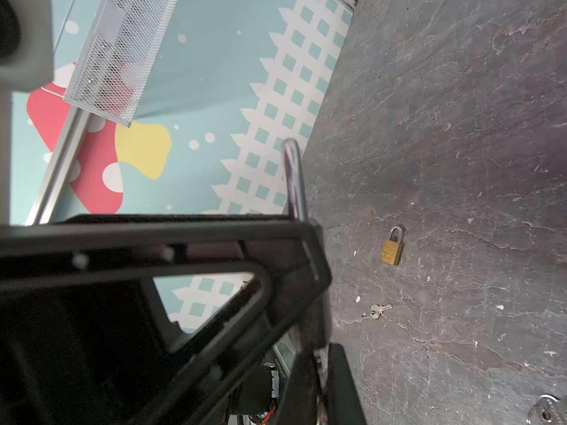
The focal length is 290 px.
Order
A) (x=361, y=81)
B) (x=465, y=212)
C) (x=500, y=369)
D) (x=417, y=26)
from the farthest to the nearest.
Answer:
1. (x=361, y=81)
2. (x=417, y=26)
3. (x=465, y=212)
4. (x=500, y=369)

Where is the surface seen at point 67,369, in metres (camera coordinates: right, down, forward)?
(-0.046, 0.032, 0.072)

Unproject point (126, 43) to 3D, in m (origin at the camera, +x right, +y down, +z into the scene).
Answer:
(-0.236, -0.244, 0.474)

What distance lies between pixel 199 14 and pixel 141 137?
270mm

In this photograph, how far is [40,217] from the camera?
0.60m

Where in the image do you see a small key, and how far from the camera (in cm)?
[376, 311], 33.1 cm

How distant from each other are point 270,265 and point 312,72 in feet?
2.46

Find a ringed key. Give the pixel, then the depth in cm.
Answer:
(561, 410), 16.6 cm

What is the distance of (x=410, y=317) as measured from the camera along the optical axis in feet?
0.94

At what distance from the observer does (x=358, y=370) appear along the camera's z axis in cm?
33.2

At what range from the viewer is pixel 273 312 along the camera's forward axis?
68mm

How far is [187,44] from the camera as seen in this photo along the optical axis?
63.4cm

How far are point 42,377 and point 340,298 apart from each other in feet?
1.19

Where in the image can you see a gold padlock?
[390, 250]

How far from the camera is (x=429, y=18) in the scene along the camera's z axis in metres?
0.39

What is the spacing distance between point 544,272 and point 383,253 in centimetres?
16.0

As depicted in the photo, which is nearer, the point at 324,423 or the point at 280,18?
the point at 324,423

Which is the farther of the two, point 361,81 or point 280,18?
point 280,18

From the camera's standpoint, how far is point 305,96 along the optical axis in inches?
28.90

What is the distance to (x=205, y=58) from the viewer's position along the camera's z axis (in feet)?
2.13
